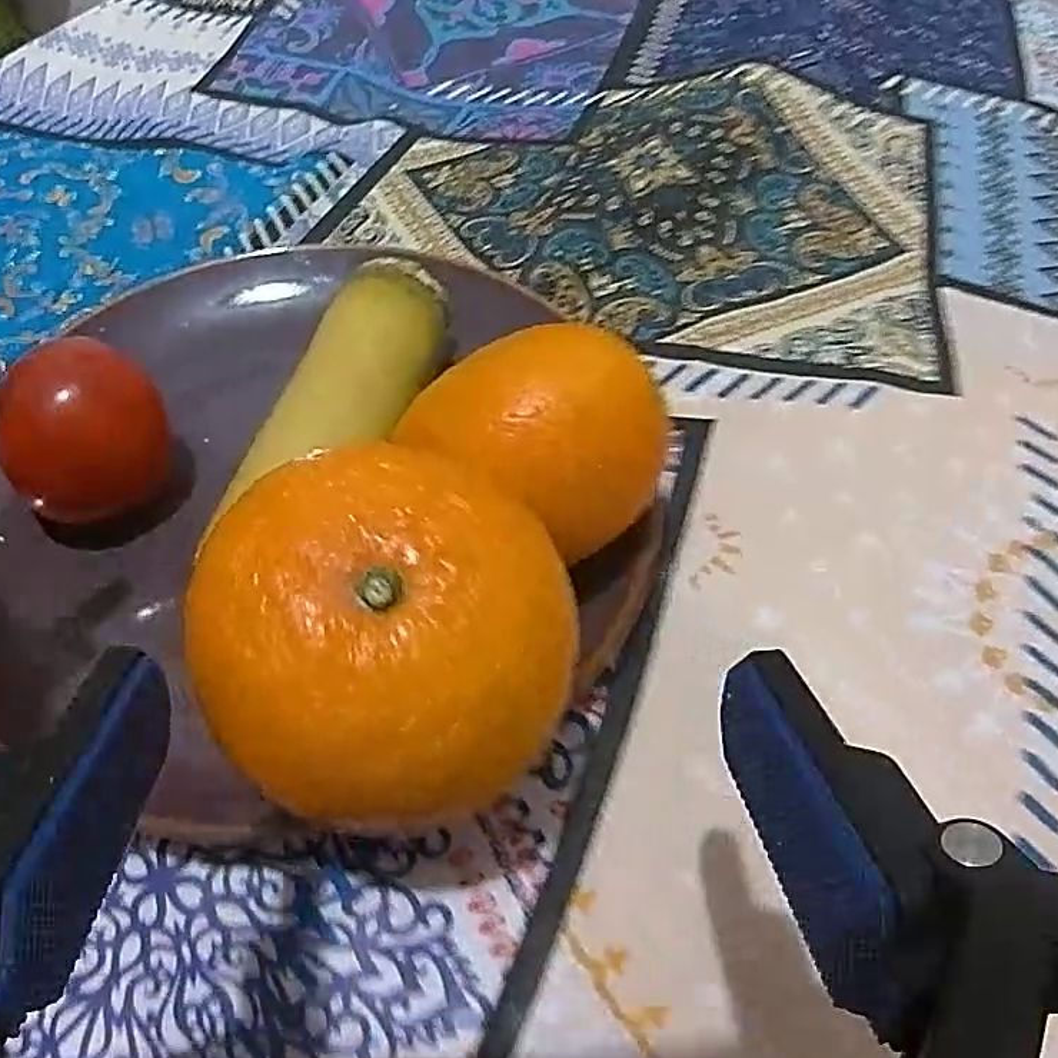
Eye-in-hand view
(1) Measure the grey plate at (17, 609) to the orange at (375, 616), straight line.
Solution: It comes to 0.130 metres.
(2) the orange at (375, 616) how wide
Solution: That'd be about 0.064 metres.
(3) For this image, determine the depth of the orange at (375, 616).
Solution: Roughly 0.127 metres.
